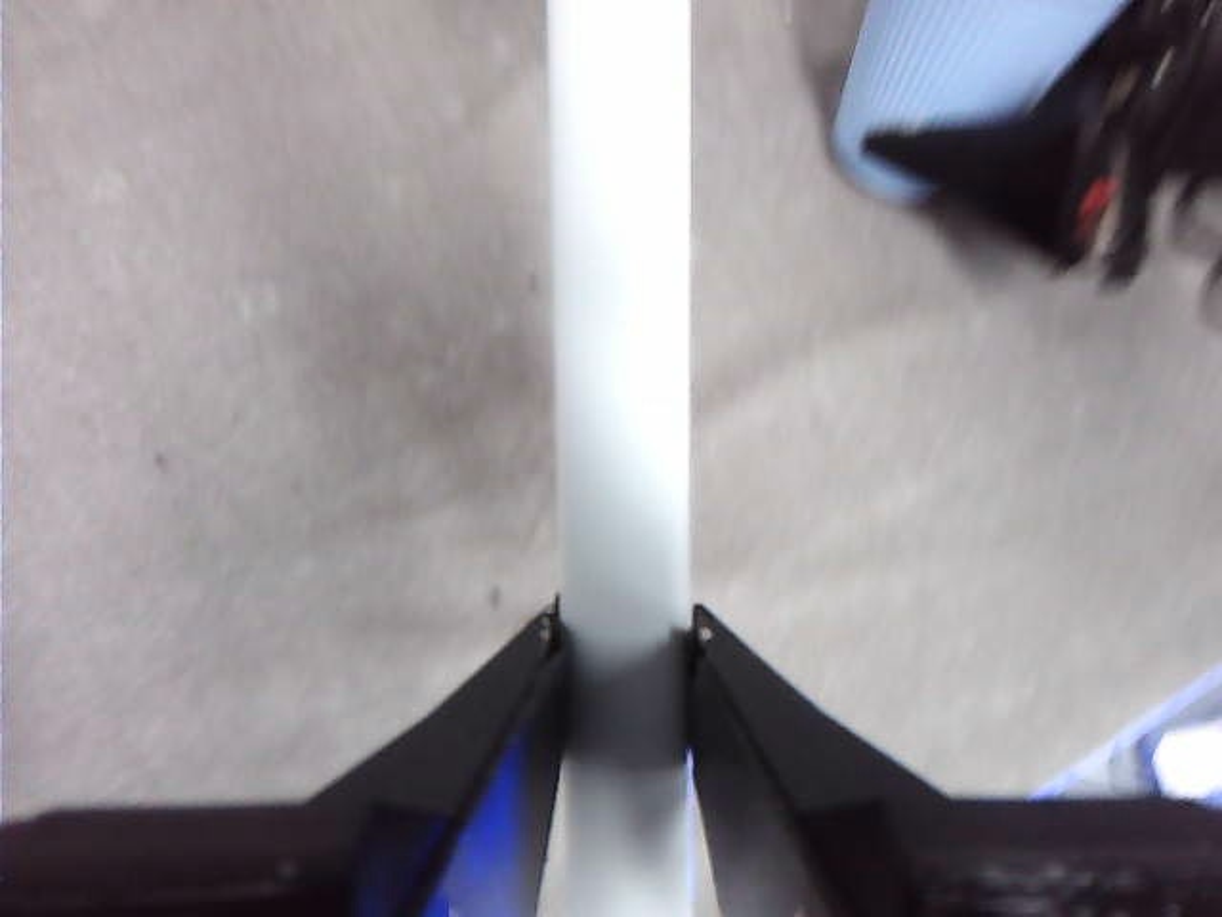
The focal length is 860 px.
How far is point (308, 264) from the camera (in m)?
0.33
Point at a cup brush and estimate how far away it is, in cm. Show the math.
Location: (621, 287)
Opposite edges: (557, 458), (691, 458)
Apparent size = 691 - 557 = 134 px
Actual size ≈ 1.8 cm
Distance from the camera = focal length * actual size / apparent size = 860 * 1.8 / 134 = 11.6 cm
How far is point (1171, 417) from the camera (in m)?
0.34
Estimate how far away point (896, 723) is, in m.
0.30
